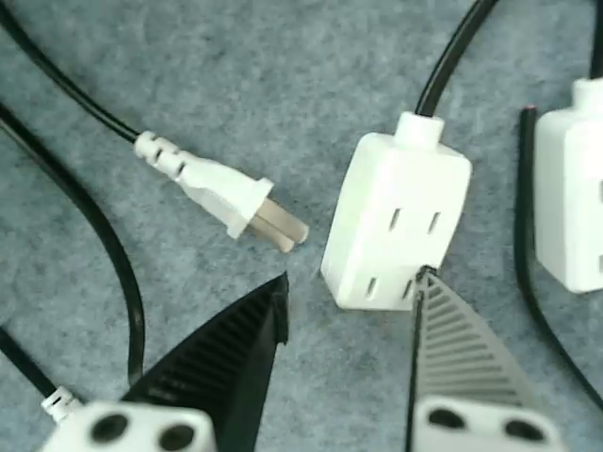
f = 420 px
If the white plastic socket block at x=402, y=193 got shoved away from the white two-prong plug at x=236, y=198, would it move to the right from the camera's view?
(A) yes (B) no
(A) yes
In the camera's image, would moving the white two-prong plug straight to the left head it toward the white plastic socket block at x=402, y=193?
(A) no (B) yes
(A) no
